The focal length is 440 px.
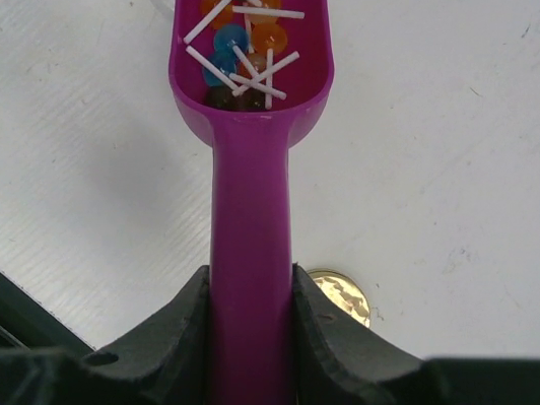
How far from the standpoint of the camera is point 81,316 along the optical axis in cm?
28.6

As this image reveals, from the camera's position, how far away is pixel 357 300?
1.137 feet

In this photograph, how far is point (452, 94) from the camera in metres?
0.36

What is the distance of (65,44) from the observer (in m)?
0.26

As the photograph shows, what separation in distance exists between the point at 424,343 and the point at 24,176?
0.34 m

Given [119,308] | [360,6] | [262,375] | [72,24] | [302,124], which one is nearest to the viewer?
[262,375]

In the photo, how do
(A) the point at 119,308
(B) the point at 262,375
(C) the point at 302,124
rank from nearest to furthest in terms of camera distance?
(B) the point at 262,375 < (C) the point at 302,124 < (A) the point at 119,308

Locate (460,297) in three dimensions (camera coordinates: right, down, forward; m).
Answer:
(0.168, 0.085, 0.388)

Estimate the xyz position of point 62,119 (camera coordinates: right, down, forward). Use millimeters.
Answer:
(-128, -51, 267)

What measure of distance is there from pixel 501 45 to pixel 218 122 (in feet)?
1.07

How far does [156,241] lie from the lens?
29.5 cm

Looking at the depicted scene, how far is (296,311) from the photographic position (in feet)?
0.35

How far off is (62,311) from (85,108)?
5.22 inches

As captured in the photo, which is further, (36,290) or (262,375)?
(36,290)

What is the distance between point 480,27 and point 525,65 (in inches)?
2.21

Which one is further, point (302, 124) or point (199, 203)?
point (199, 203)

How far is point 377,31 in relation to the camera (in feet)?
1.08

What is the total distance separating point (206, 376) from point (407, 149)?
0.28 m

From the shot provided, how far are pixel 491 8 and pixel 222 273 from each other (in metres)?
0.35

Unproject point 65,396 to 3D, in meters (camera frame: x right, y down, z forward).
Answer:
(-0.017, 0.016, 0.035)

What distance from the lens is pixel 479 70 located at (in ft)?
1.19

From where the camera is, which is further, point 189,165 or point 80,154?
point 189,165

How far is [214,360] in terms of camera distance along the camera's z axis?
0.11 metres
